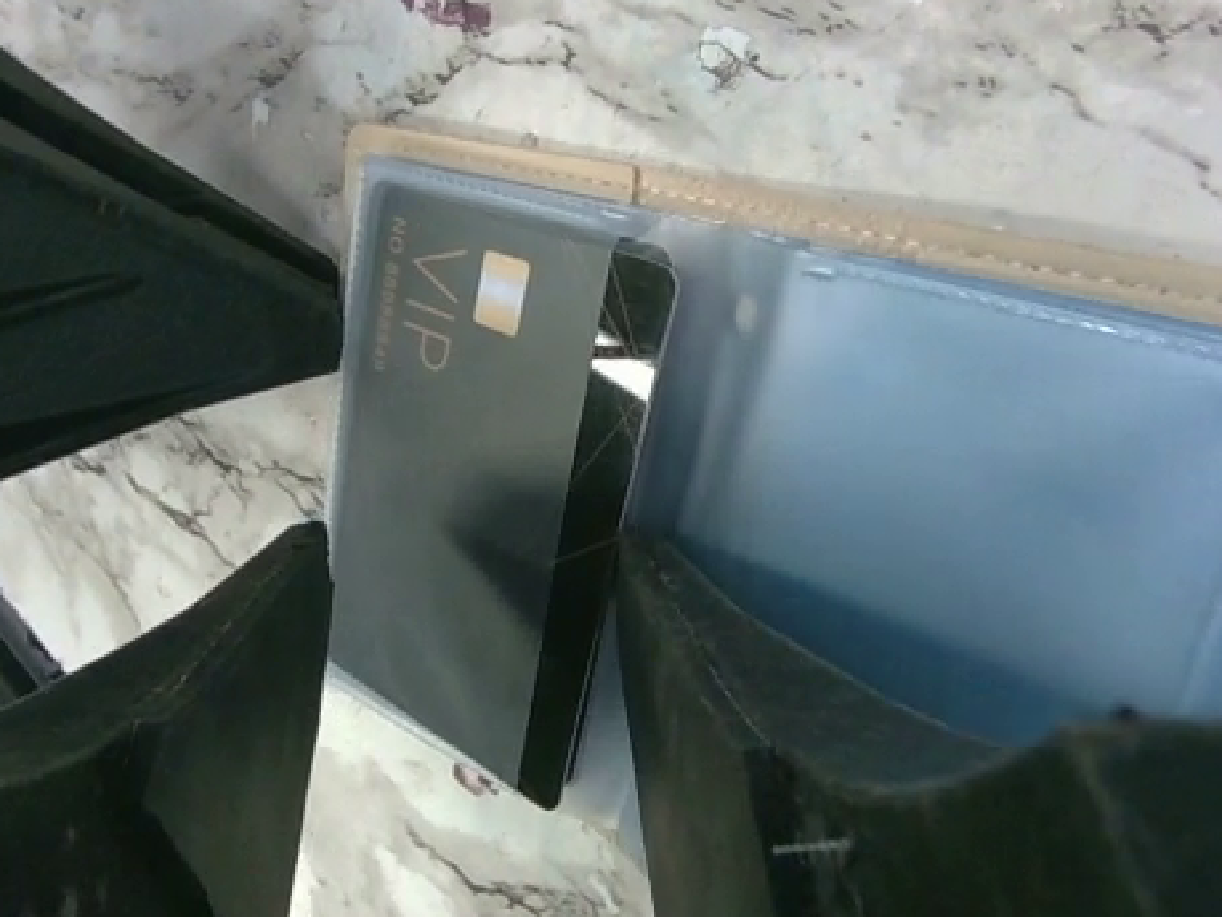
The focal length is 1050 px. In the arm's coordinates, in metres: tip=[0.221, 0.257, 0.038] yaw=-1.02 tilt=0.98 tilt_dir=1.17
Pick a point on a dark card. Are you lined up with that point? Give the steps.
Dark card: pixel (476, 474)
Going straight down, the gripper lands at: (522, 535)
Error right in the picture ≈ -0.008 m
Error up in the picture ≈ 0.008 m
Picture right, in the arm's axes = (cos(yaw), sin(yaw)) = (cos(-1.02), sin(-1.02)) = (0.523, -0.852)
Picture up, in the arm's axes = (-sin(yaw), cos(yaw)) = (0.852, 0.523)
Move = error right × picture right + error up × picture up = -0.008 × (0.523, -0.852) + 0.008 × (0.852, 0.523) = (0.003, 0.011) m
New position = tip + move = (0.221, 0.257) + (0.003, 0.011) = (0.224, 0.268) m
Distance to move = √(0.003² + 0.011²) = 0.011 m
Lined up (within 0.02 m)? 0.011 < 0.02, so yes
